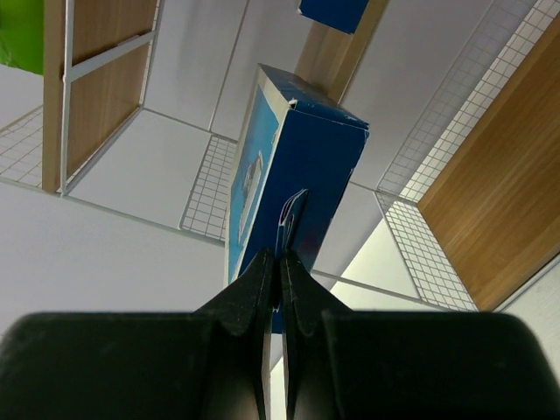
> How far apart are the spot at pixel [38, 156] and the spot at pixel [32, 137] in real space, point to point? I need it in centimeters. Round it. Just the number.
3
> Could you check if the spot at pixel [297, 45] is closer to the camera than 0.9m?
Yes.
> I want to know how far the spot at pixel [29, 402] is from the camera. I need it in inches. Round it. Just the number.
1
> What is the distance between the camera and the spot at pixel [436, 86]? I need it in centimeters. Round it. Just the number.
40
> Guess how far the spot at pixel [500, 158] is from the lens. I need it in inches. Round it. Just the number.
14
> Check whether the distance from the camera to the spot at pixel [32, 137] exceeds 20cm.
Yes.
